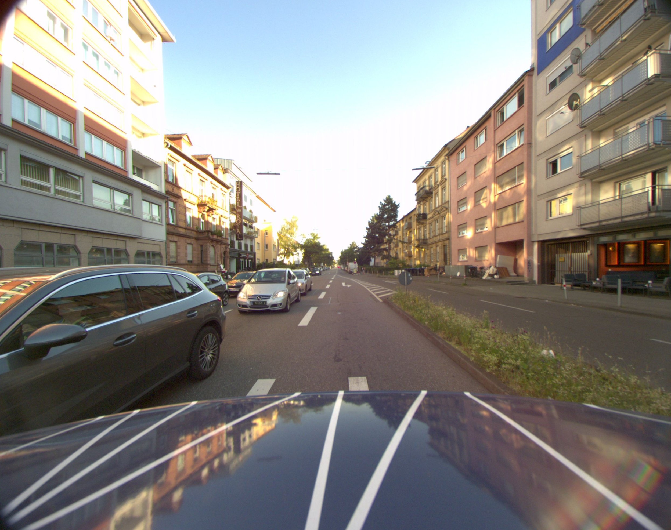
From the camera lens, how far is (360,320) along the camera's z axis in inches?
303

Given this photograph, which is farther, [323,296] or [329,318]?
[323,296]

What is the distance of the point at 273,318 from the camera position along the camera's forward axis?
827 centimetres

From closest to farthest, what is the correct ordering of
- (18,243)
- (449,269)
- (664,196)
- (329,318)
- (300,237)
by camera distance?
(329,318) → (664,196) → (18,243) → (449,269) → (300,237)

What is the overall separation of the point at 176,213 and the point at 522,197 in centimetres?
3013

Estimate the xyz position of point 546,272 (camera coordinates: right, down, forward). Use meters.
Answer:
(14.92, 0.54, 16.83)

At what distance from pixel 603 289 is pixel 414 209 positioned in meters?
34.5

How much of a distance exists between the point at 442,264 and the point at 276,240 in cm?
3486

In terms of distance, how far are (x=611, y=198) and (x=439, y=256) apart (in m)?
21.1

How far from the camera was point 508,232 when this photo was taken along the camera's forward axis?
64.7ft

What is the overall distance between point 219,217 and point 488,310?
107ft

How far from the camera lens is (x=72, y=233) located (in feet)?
48.2

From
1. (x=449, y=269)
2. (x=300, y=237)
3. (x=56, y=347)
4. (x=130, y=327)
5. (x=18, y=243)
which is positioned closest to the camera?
(x=56, y=347)

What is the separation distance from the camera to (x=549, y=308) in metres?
9.59

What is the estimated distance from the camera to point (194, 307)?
367 centimetres

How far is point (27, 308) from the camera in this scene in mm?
1856

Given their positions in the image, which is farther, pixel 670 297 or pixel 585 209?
pixel 585 209

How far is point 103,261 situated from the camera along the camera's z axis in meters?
17.2

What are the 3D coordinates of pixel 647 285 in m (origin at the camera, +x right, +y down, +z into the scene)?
(13.87, 0.90, 10.46)

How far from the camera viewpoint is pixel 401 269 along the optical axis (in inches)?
1667

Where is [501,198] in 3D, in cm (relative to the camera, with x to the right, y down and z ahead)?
(1423, -568, 2068)

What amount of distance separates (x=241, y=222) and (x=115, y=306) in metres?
35.6

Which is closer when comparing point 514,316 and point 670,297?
point 514,316
